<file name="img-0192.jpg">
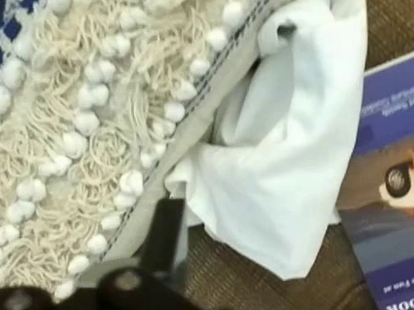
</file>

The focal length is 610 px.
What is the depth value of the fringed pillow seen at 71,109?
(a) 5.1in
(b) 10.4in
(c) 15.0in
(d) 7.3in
c
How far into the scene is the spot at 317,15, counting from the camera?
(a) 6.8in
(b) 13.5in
b
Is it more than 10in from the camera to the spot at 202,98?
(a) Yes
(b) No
a
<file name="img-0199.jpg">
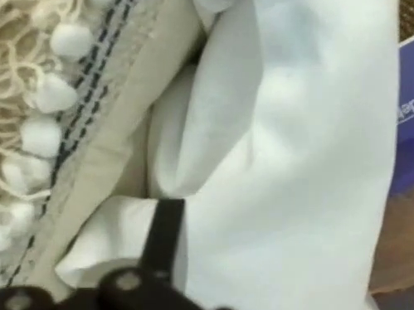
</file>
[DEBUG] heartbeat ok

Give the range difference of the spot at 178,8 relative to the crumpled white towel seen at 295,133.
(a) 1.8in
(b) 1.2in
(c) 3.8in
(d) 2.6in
b
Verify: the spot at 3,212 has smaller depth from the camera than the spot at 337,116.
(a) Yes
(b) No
b
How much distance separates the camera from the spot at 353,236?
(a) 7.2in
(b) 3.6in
a
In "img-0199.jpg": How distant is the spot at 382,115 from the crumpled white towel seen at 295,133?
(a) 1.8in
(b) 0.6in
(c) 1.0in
c
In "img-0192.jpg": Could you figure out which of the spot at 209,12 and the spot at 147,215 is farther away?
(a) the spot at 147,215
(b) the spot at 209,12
a
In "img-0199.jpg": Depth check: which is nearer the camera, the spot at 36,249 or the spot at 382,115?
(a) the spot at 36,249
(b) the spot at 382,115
b
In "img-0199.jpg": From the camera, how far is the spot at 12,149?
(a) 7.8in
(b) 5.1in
a
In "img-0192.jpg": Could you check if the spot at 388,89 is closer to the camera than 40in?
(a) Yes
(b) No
a
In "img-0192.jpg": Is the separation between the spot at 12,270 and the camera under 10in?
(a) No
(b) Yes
a
